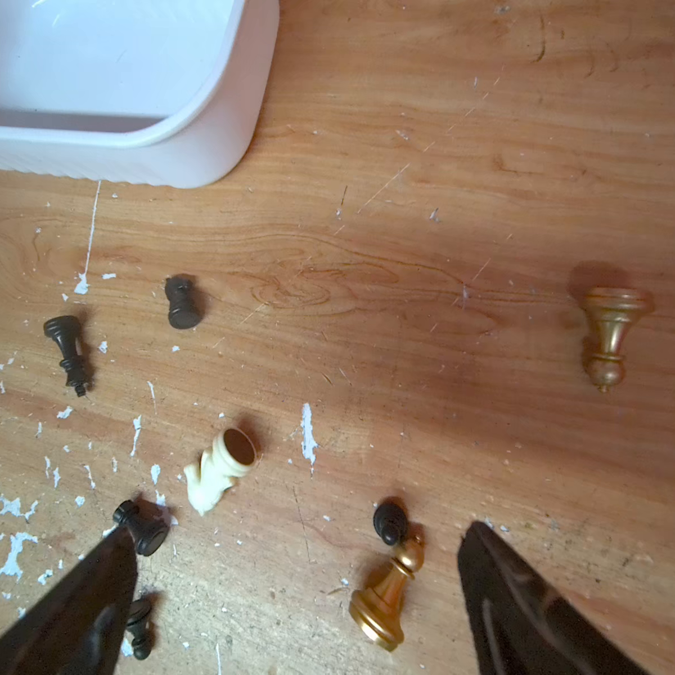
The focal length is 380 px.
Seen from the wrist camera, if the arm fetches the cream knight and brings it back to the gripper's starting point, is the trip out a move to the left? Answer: yes
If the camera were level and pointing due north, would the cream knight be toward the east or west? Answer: west
